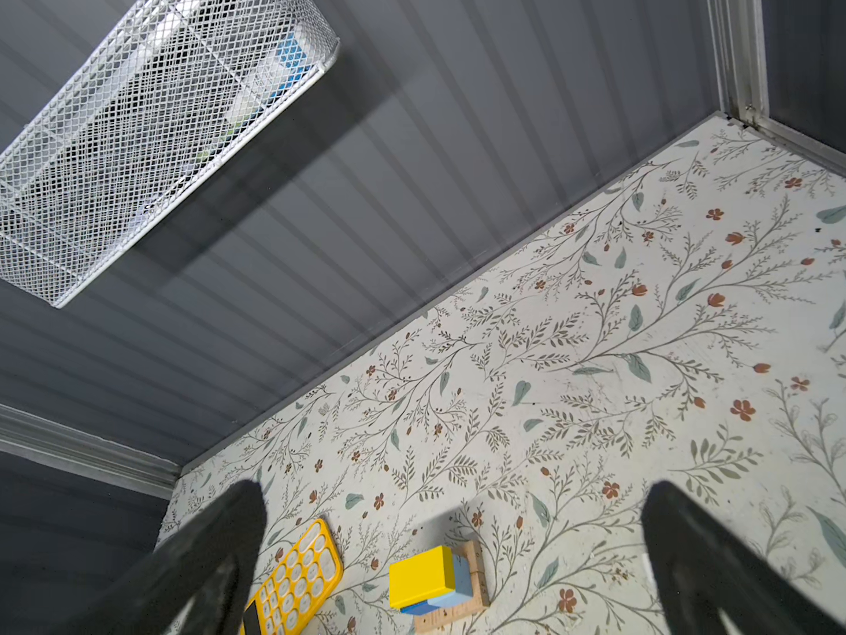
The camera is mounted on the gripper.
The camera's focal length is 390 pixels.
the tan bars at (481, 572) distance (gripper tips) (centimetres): 34
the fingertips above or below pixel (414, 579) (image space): above
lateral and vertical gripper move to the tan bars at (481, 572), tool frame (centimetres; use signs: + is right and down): 3, 31
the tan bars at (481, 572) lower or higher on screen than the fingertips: lower
